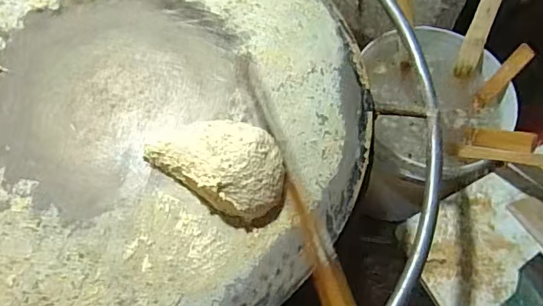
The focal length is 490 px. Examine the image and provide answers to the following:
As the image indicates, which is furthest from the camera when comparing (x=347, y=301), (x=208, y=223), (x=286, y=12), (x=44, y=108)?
(x=286, y=12)

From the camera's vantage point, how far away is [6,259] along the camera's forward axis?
1.682ft

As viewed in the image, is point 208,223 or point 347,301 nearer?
point 347,301

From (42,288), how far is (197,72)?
30.5cm

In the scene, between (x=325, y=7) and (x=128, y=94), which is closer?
(x=128, y=94)

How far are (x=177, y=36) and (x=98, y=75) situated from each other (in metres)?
0.114

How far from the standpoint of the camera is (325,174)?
561 mm

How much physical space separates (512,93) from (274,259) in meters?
0.570

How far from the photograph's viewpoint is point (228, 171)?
0.504m

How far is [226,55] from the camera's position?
63.1 cm

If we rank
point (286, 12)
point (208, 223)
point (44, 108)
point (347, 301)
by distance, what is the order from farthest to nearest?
point (286, 12)
point (44, 108)
point (208, 223)
point (347, 301)

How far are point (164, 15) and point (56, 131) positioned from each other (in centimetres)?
21.2

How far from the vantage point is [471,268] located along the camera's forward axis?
2.329ft

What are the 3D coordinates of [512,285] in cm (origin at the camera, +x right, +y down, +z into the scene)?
(34.8, 19.2, 70.1)

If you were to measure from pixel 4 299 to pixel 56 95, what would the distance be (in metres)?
0.240

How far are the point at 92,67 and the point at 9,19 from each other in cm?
15.0

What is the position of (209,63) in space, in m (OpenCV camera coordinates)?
(-0.080, -0.115, 0.626)

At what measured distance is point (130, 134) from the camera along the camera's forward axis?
22.85 inches

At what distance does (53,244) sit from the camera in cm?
51.9

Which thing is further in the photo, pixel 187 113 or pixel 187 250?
pixel 187 113

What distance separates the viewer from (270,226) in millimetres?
530

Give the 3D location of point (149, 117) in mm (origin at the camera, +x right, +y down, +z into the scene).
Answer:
(-148, -43, 590)

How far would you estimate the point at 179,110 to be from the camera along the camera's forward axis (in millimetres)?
594
